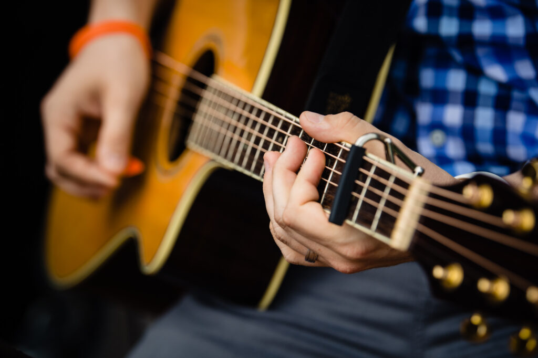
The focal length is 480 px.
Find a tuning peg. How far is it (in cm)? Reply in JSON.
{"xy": [448, 275], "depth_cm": 31.4}
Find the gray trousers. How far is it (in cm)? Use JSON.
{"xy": [326, 319], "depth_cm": 60.4}
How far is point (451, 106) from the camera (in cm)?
49.5
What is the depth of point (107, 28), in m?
0.71
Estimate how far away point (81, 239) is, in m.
0.81
